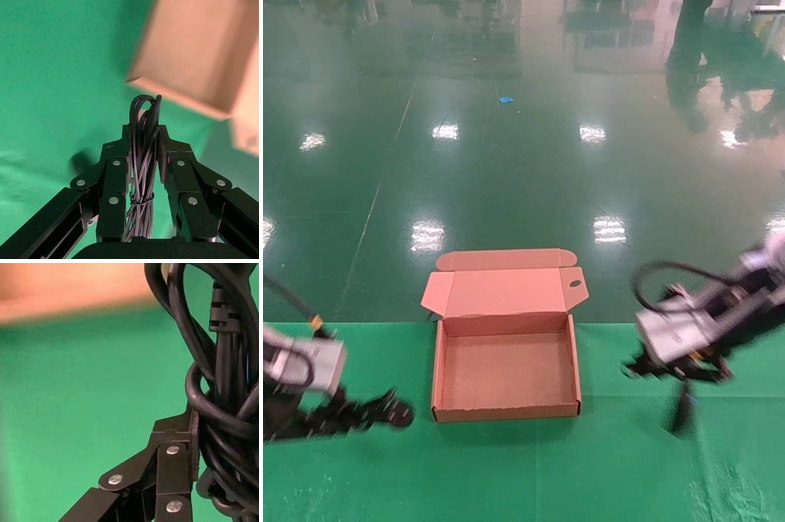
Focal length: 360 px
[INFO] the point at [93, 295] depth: 13.9 inches
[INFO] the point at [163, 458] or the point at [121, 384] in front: the point at [163, 458]
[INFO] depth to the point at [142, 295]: 12.9 inches
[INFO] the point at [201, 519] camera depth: 13.5 inches
